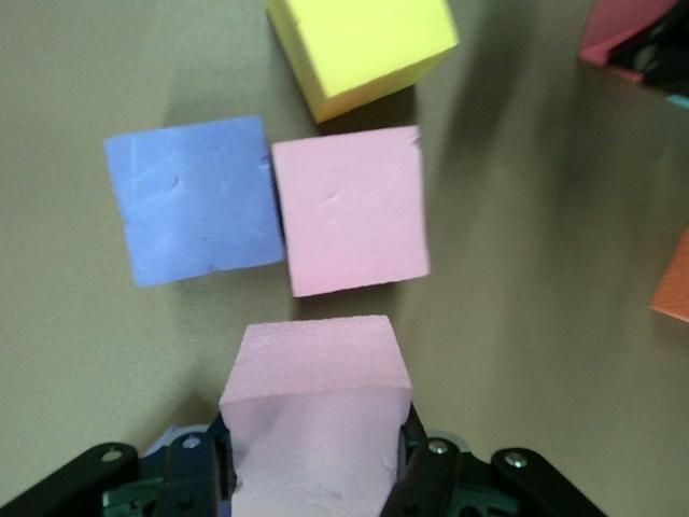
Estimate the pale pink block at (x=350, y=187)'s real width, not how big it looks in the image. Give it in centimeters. about 6 cm
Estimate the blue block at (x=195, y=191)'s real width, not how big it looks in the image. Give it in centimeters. about 6 cm
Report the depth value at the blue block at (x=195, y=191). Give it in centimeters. about 16 cm
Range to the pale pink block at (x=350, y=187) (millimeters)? about 170 mm
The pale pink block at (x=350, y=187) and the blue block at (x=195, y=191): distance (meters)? about 0.06 m
